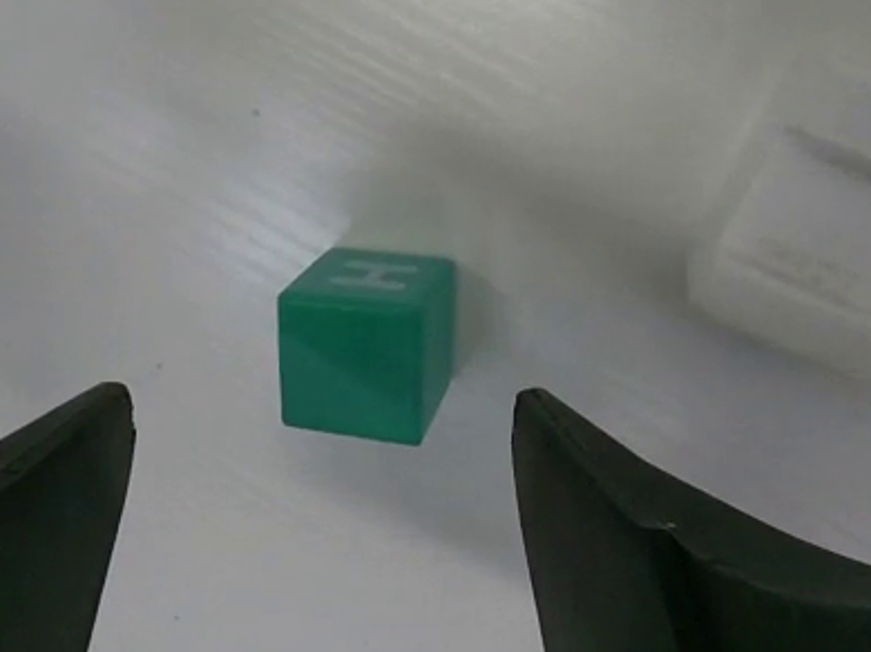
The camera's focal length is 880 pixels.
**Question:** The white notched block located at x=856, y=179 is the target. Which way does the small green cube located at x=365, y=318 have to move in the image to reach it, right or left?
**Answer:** Right.

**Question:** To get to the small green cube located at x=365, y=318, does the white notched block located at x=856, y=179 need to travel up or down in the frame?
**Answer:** Down.

